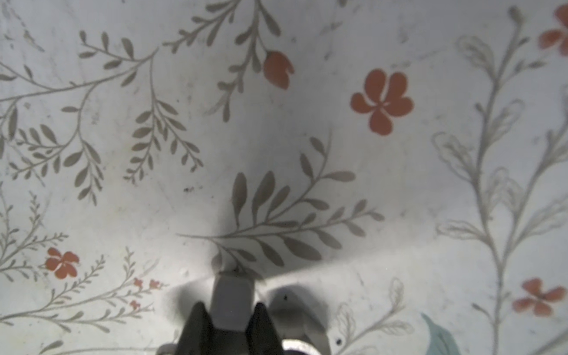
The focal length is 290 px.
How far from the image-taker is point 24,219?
98 millimetres

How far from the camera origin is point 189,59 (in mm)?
83

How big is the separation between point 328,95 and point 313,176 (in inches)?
0.95

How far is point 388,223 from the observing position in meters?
0.103

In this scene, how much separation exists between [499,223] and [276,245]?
2.67 inches

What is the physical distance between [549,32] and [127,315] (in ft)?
0.524

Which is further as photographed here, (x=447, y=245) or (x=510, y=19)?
(x=447, y=245)

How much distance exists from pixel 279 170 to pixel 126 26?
0.063 m

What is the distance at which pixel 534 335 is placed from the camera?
11.7 cm

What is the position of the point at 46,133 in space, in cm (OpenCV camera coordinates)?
(-8.2, -1.4, 8.8)

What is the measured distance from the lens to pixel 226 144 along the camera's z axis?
0.092 m

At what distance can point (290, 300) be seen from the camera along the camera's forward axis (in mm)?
112

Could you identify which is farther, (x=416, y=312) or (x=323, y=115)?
(x=416, y=312)

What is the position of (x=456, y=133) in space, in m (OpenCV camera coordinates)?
(0.048, -0.012, 0.094)

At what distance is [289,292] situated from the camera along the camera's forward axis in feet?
0.364

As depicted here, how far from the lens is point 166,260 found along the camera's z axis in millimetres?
106

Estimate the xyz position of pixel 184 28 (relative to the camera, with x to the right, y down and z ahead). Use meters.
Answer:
(-0.030, -0.041, 0.080)

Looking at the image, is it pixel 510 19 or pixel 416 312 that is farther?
pixel 416 312

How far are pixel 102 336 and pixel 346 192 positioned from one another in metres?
0.113

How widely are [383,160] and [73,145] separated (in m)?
0.102

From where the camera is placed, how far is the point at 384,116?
91 mm
